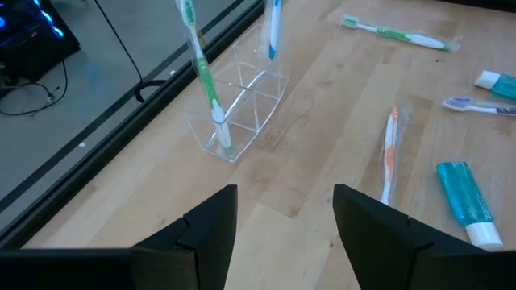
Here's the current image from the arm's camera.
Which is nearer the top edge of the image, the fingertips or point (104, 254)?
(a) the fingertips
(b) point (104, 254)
(a)
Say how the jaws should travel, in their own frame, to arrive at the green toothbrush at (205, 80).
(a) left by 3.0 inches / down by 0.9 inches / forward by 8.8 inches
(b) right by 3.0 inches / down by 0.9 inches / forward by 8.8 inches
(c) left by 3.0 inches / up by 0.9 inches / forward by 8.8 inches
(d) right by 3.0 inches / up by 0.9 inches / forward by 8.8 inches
(c)
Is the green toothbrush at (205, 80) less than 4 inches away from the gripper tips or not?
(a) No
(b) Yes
(a)
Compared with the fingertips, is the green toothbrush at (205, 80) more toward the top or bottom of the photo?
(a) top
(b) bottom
(a)
